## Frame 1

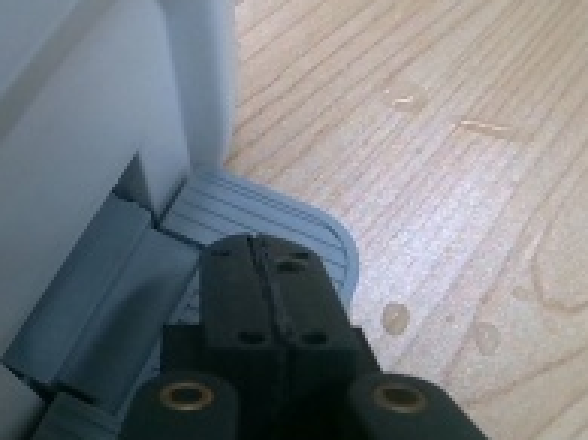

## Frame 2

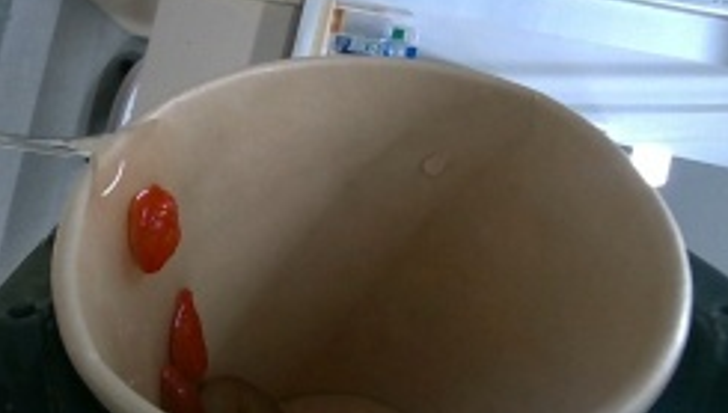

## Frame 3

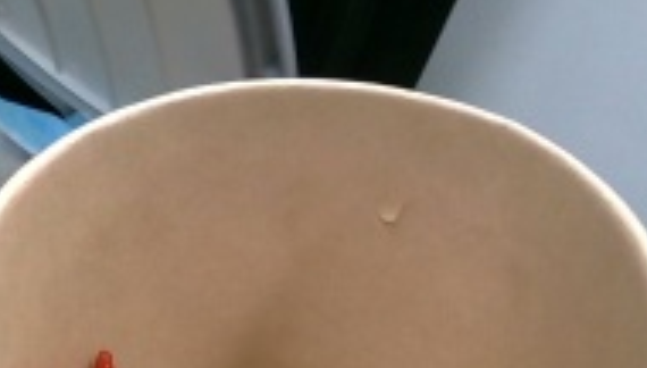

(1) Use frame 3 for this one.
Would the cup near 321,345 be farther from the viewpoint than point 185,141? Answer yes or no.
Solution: yes
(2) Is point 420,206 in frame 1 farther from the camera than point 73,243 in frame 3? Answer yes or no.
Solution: yes
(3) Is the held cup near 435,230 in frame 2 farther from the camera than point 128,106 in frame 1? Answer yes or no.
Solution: yes
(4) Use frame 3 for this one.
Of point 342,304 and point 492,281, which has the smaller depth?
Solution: point 492,281
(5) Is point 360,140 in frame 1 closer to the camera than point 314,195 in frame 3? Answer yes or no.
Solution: no
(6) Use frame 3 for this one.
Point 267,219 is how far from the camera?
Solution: approx. 4.8 inches
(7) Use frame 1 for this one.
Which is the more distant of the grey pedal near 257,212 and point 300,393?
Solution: the grey pedal near 257,212
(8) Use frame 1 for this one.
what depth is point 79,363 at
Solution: approx. 3.7 inches
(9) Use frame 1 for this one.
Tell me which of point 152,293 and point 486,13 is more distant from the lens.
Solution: point 486,13
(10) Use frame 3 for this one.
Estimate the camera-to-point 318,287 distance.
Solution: approx. 5.1 inches
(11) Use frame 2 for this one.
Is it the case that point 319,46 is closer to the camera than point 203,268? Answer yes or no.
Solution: no
